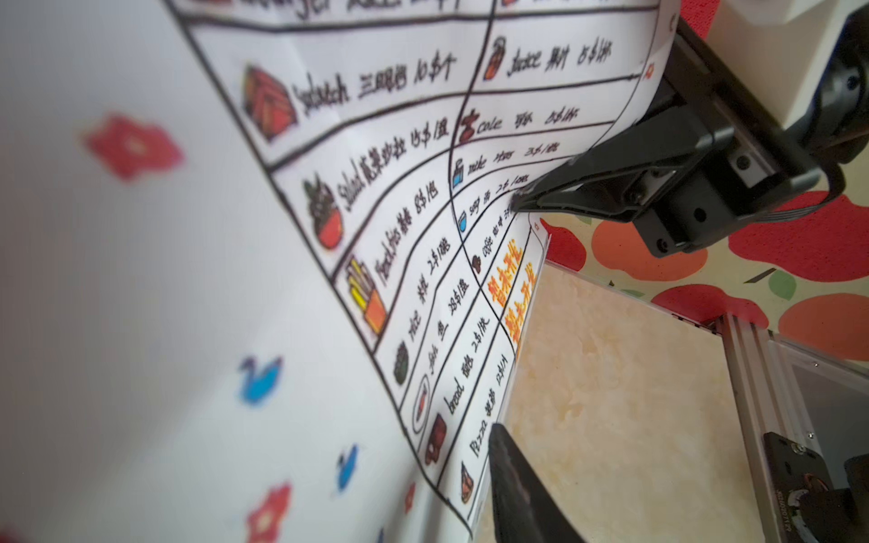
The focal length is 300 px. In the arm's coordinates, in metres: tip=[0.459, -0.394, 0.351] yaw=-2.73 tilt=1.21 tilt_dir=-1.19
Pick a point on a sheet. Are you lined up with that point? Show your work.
Sheet: pixel (376, 188)
Spot straight below the gripper: (427, 442)
Gap right in the image ≈ -0.019 m
Gap up in the image ≈ 0.038 m
Image right, in the arm's axes = (cos(yaw), sin(yaw)) = (cos(-2.73), sin(-2.73)) = (-0.916, -0.400)
Image up, in the arm's axes = (-sin(yaw), cos(yaw)) = (0.400, -0.916)
Move = gap right × image right + gap up × image up = -0.019 × (-0.916, -0.400) + 0.038 × (0.400, -0.916) = (0.033, -0.027) m
Target = tip + move = (0.459, -0.394) + (0.033, -0.027) = (0.492, -0.421) m
Distance to move = √(0.033² + (-0.027)²) = 0.043 m
Lined up (within 0.02 m)? 0.043 ≥ 0.02, so no
